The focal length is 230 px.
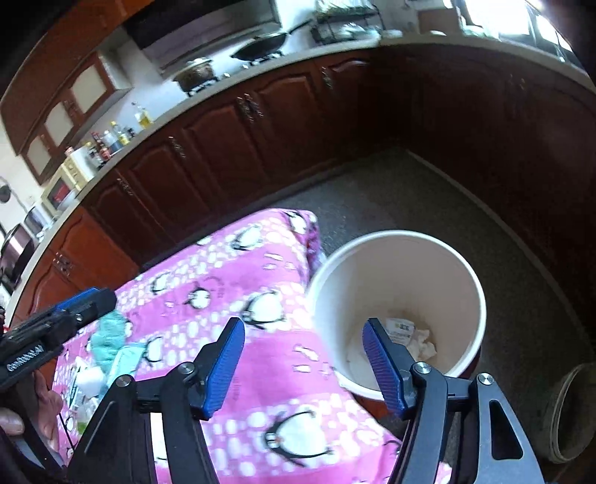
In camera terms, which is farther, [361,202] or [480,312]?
[361,202]

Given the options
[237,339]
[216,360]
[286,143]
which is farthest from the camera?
[286,143]

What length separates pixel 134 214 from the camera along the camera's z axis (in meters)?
1.117

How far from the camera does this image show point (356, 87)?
94.1cm

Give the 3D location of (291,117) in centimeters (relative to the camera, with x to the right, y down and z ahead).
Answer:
(-4.4, -76.4, 101.1)

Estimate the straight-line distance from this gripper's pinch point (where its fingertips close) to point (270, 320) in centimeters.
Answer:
12.1

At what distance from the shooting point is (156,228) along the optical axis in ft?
4.073

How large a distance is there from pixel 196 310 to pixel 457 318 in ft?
1.364

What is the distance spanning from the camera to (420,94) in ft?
2.539

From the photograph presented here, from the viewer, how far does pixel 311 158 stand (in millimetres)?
1214

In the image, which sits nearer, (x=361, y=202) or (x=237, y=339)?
(x=237, y=339)

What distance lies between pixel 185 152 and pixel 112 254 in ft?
2.721

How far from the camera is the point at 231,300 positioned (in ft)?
0.930

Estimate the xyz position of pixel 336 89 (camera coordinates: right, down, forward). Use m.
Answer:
(0.191, -0.921, 0.935)

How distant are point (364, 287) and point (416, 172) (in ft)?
3.433

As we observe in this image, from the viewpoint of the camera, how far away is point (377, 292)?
0.470 metres

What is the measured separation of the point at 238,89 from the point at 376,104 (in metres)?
0.760

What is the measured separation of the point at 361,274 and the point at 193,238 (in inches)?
49.89

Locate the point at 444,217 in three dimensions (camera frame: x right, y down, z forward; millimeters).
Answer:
(659, -215, 888)

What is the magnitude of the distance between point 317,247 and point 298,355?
34.2 centimetres

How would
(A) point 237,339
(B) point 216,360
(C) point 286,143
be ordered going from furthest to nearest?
(C) point 286,143 > (A) point 237,339 > (B) point 216,360

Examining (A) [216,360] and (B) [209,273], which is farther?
(B) [209,273]

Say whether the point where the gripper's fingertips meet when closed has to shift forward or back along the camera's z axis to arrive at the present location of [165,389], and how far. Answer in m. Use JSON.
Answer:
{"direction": "back", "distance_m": 0.070}

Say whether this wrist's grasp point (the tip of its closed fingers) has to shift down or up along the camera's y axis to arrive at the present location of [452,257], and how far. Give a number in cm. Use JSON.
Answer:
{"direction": "up", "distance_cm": 4.8}

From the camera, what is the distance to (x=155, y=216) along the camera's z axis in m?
1.185

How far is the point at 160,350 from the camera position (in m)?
0.272

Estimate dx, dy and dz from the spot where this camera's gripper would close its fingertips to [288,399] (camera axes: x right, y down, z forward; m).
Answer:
(-0.011, 0.080, 0.046)
